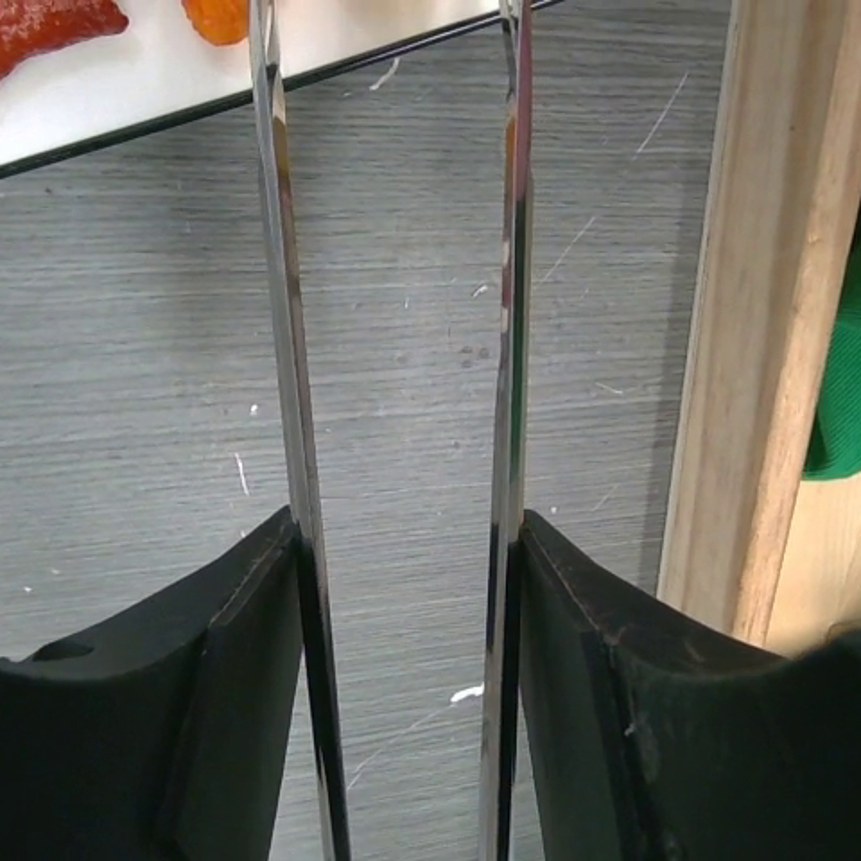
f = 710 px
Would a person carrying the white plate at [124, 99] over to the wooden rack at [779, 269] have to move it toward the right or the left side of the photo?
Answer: Right.
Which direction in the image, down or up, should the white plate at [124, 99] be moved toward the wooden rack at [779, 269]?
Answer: Down.
